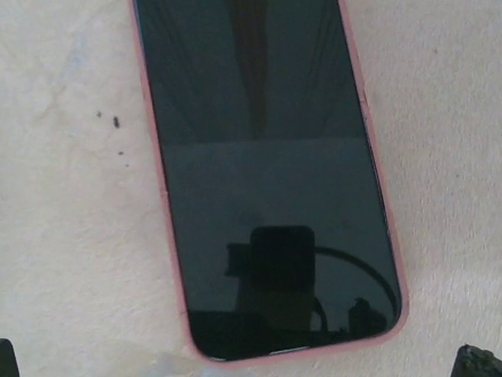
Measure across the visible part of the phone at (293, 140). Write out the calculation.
Actual size ≈ 7.2 cm
Edge pixels: (160, 166), (369, 126)
Size in pixels = sqrt((369 - 160)^2 + (166 - 126)^2) = 213 px
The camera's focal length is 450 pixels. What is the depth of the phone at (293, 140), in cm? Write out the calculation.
Distance = focal length * actual size / size in pixels = 450 * 7.2 / 213 = 15.2 cm
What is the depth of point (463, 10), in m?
0.162
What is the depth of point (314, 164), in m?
0.149
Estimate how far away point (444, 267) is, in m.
0.152
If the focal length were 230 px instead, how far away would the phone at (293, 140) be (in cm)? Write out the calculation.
Distance = focal length * actual size / size in pixels = 230 * 7.2 / 213 = 7.8 cm
